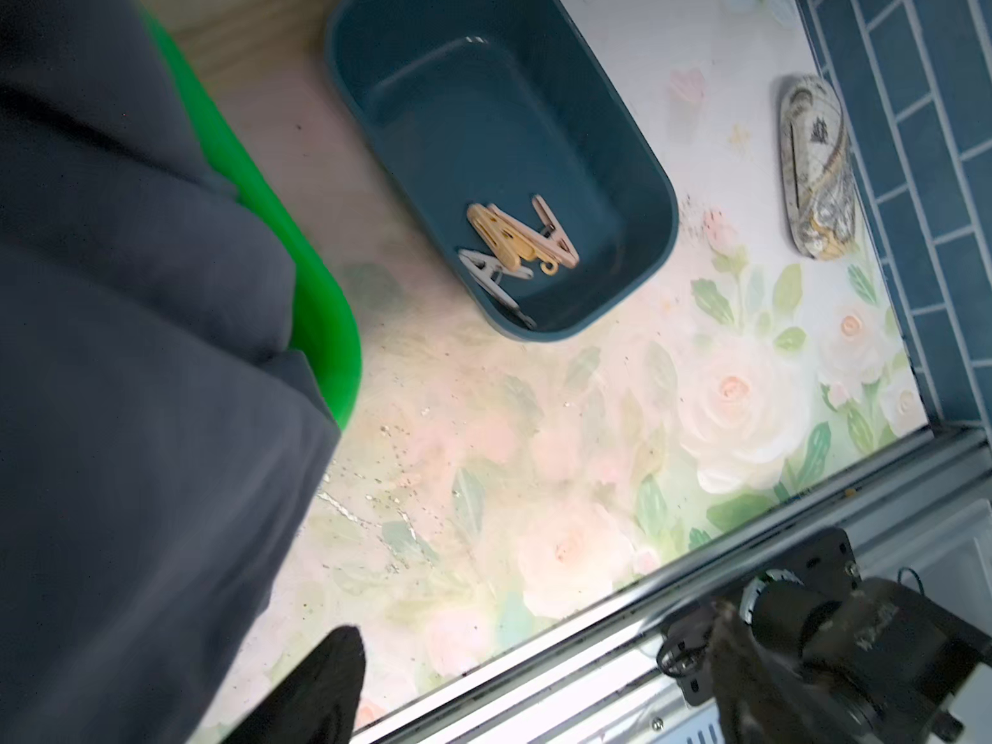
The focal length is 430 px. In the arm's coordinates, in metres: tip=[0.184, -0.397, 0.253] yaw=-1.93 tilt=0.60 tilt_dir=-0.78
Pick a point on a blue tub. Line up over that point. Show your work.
Blue tub: pixel (637, 177)
Going straight down, the gripper lands at: (448, 484)
Gap right in the picture ≈ 0.135 m
Gap up in the picture ≈ 0.216 m
Picture right, in the arm's axes = (cos(yaw), sin(yaw)) = (cos(-1.93), sin(-1.93)) = (-0.352, -0.936)
Picture up, in the arm's axes = (-sin(yaw), cos(yaw)) = (0.936, -0.352)
Move = gap right × picture right + gap up × picture up = 0.135 × (-0.352, -0.936) + 0.216 × (0.936, -0.352) = (0.155, -0.202) m
Goal = tip + move = (0.184, -0.397) + (0.155, -0.202) = (0.339, -0.599) m
Length of the move = √(0.155² + (-0.202)²) = 0.255 m
Lined up to begin with (within 0.02 m)? 0.255 ≥ 0.02, so no
